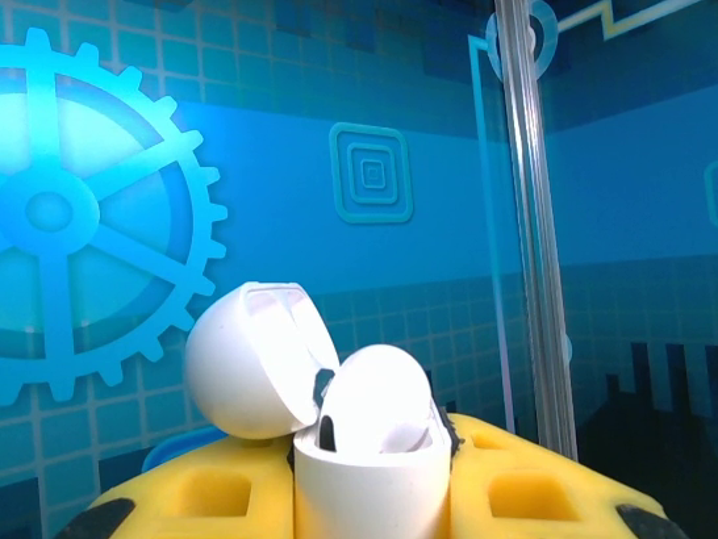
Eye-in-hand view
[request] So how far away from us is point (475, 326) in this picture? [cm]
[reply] 68.0 centimetres
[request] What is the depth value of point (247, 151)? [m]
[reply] 0.504 metres
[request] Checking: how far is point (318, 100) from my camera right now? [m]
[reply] 0.558 metres
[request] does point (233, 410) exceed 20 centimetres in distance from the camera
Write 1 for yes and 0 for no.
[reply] 0
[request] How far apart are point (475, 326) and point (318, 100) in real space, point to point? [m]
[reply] 0.350 metres
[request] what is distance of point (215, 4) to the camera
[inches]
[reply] 19.4 inches
